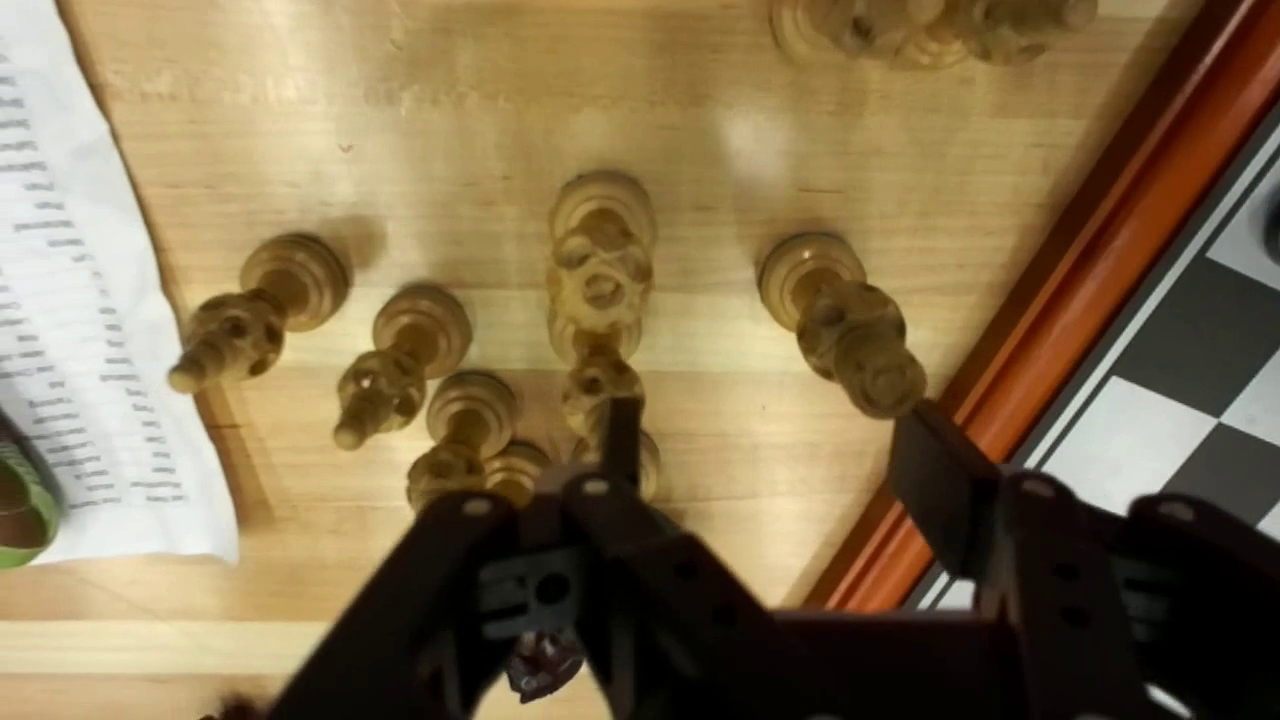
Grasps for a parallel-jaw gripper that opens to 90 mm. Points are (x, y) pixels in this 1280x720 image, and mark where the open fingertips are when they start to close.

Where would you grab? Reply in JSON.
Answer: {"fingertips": [[372, 446], [416, 294]]}

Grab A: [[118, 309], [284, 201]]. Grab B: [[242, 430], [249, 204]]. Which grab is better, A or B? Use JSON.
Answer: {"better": "B", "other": "slips"}

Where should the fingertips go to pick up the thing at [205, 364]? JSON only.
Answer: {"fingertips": [[180, 294], [322, 346]]}

